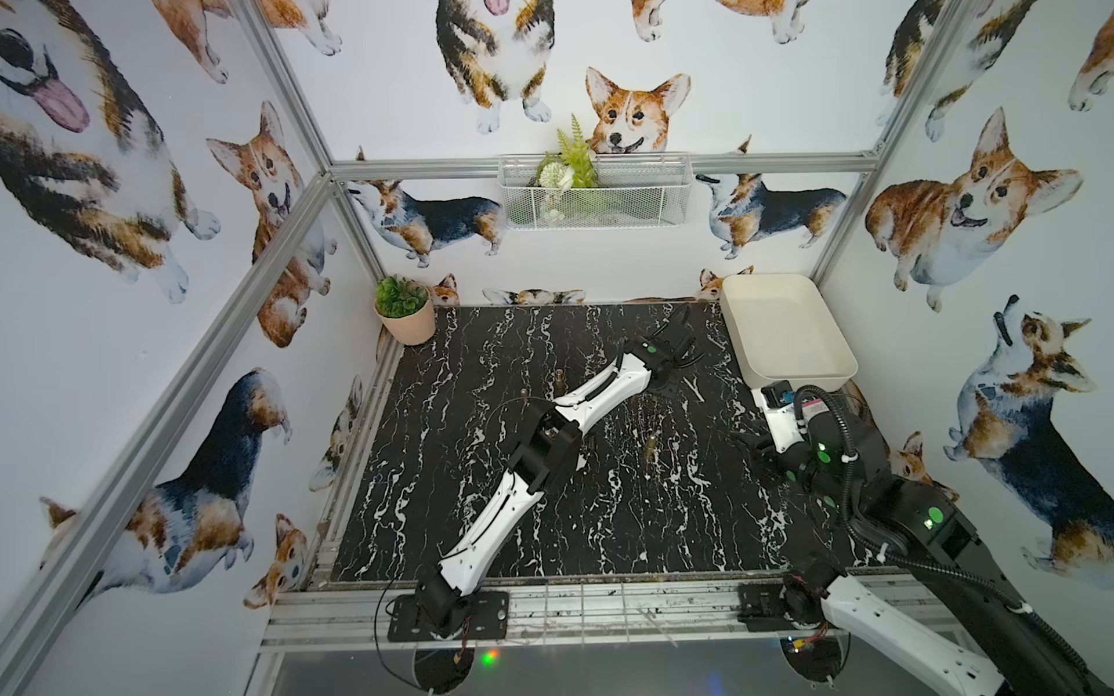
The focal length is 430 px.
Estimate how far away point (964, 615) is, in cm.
44.5
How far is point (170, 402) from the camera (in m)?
0.553
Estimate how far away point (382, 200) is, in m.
1.016
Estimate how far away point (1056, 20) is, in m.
0.661
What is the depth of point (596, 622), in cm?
74.5
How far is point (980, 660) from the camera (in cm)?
50.8
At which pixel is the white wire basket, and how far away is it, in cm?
(577, 191), 85.7 cm
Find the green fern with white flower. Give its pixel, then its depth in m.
(575, 167), 0.833 m
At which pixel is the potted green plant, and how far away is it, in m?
(405, 307), 1.056 m
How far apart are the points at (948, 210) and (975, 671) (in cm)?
72.7
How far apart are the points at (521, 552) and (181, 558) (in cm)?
49.6
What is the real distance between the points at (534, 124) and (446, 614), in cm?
89.0
